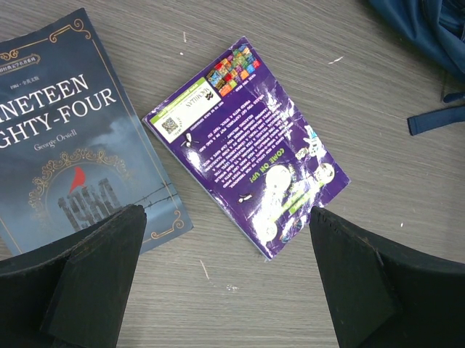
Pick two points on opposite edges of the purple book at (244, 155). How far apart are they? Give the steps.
True size ≈ 12.8 cm
Opposite edges: (206, 189), (298, 109)
Size in pixels = √((298 - 206)² + (189 - 109)²) = 122 px
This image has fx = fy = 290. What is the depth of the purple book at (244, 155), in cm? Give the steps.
Distance = focal length × true size / size in pixels = 290 × 12.8 / 122 = 30.4 cm
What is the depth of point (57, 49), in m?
0.23
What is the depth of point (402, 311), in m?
0.07
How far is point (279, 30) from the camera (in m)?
0.32
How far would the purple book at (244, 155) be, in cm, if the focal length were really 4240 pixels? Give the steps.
Distance = focal length × true size / size in pixels = 4240 × 12.8 / 122 = 444.9 cm
